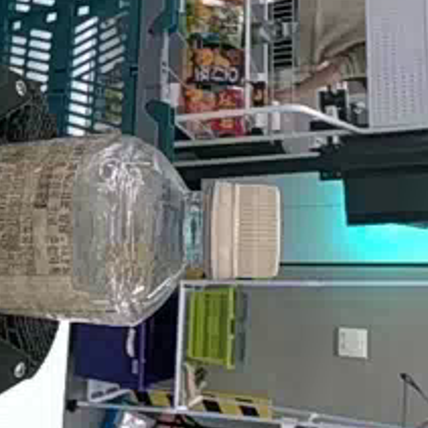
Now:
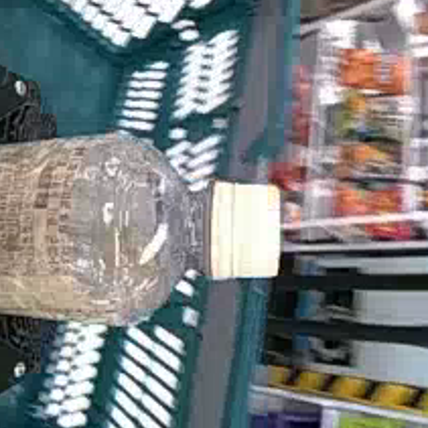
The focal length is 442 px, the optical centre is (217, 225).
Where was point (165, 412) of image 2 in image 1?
hidden
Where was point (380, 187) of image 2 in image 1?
[221, 90]
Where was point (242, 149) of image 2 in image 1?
[149, 23]
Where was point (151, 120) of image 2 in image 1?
out of view
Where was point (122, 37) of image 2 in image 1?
out of view
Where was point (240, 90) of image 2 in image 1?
out of view
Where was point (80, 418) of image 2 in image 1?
hidden
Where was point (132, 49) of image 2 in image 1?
out of view
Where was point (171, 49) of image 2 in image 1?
out of view
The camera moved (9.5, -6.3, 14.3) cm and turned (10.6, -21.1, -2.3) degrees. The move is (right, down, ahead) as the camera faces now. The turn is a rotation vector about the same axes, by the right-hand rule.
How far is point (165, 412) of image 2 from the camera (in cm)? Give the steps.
In image 1: hidden, so can't triangulate
Depth by eye ≈ 33.1 cm
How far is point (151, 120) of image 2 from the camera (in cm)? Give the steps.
In image 1: out of view, so can't triangulate
Depth by eye ≈ 46.2 cm
